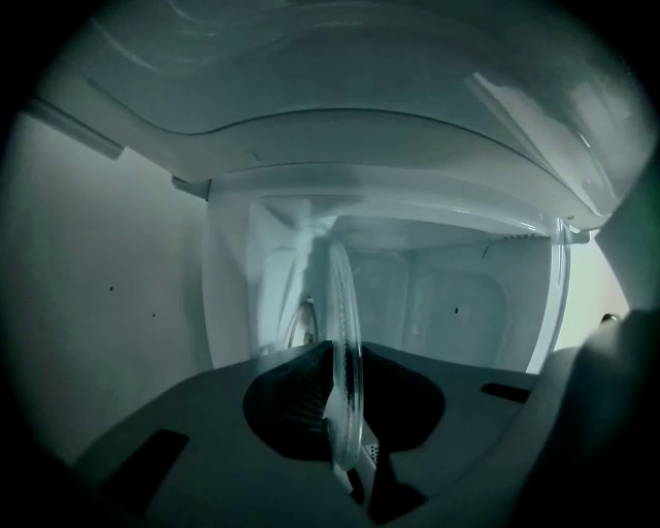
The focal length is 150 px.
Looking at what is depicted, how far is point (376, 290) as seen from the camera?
264mm

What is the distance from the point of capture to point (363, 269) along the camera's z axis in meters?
0.266

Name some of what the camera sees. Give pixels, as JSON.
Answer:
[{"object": "clear glass turntable plate", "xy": [344, 308]}]

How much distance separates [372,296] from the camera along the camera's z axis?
264 millimetres

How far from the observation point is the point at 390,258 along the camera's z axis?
26.4cm

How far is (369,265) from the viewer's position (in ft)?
0.872

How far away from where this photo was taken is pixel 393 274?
10.45 inches

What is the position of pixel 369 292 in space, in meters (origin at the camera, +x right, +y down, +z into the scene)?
(0.064, 0.053, 0.264)

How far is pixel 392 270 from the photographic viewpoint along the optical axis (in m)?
0.265

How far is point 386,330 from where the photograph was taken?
10.25 inches
